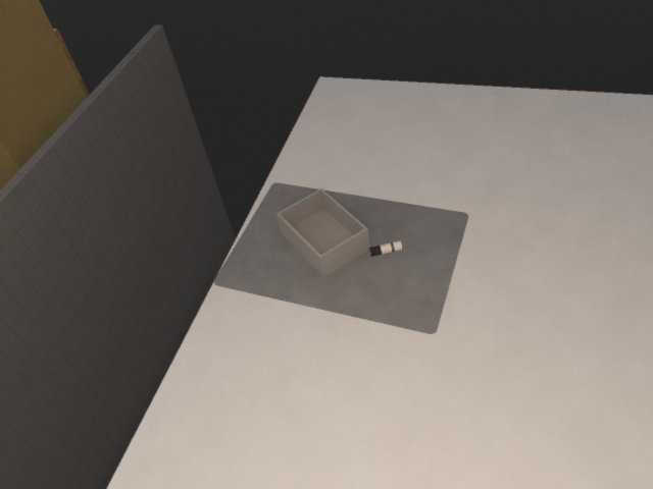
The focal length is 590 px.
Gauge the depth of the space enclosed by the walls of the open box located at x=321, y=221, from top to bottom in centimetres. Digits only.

4.2

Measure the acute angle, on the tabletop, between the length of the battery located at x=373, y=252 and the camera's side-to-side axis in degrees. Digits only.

10

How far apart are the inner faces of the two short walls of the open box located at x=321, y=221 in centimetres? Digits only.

11.7

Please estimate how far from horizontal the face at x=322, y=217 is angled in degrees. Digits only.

1

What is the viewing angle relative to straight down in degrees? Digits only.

43

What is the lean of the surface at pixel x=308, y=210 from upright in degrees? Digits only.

1

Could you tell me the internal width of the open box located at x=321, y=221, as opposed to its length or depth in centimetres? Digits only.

8.2

